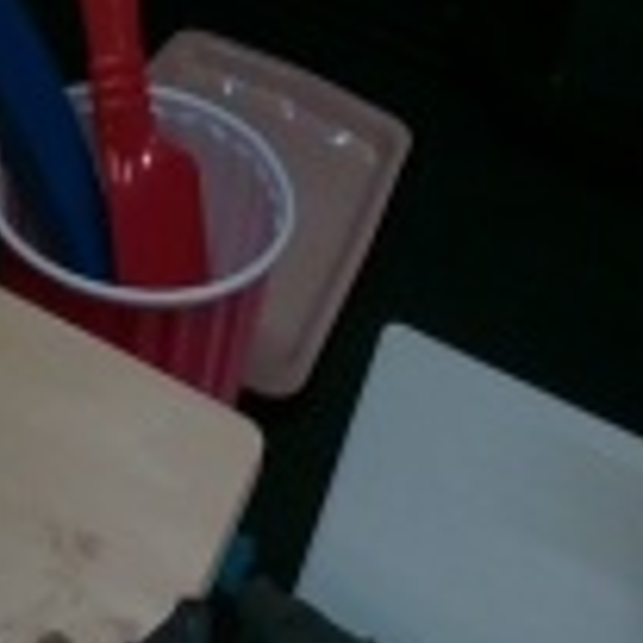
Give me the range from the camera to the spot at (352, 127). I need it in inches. 22.5 in
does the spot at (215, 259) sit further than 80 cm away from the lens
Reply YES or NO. NO
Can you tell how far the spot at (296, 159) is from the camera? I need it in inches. 21.5 in
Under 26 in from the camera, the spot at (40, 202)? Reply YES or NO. YES
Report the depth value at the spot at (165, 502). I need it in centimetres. 22.6 cm
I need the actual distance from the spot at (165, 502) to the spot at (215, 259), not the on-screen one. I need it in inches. 5.0 in
